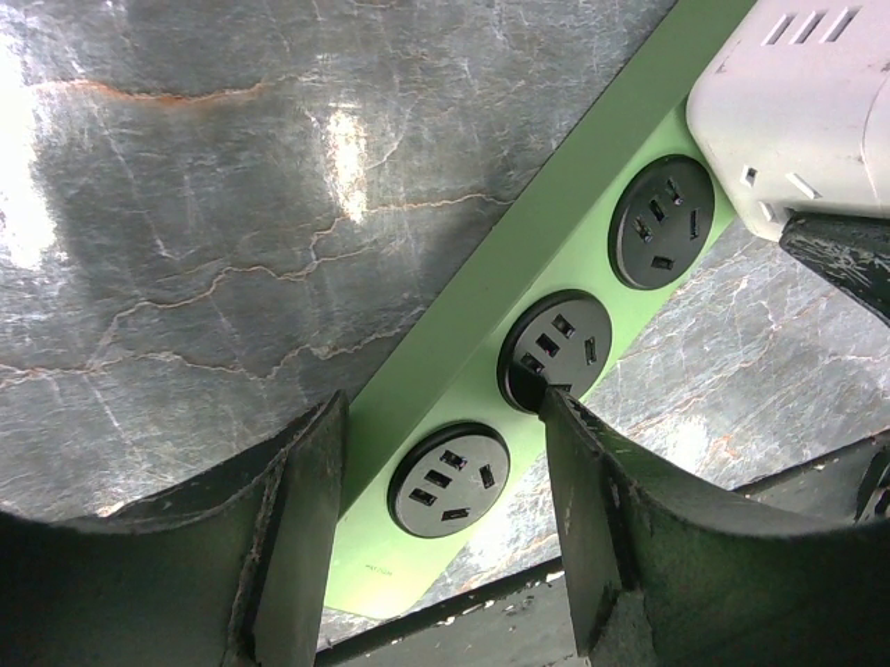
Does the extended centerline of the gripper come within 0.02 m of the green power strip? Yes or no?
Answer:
no
